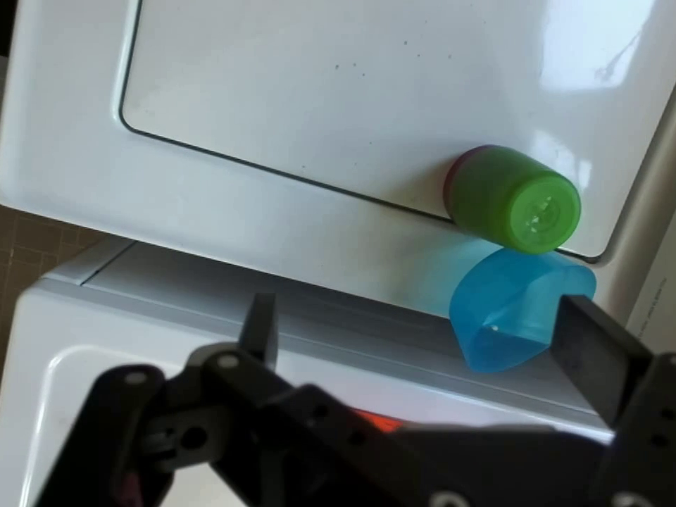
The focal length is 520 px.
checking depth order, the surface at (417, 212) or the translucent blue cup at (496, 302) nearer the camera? translucent blue cup at (496, 302)
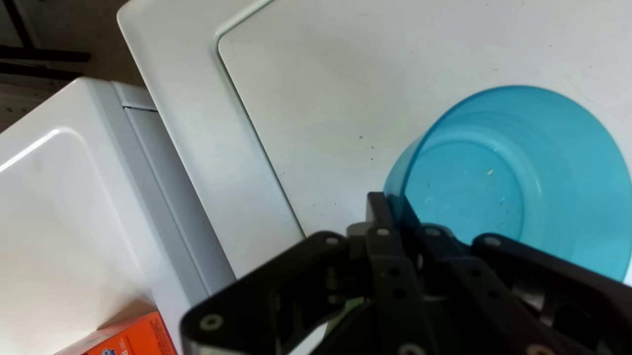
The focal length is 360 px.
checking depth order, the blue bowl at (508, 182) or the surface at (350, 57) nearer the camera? blue bowl at (508, 182)
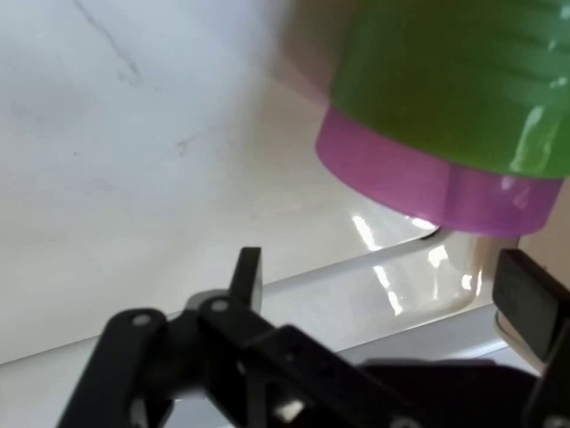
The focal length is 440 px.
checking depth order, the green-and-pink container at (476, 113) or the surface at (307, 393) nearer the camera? surface at (307, 393)
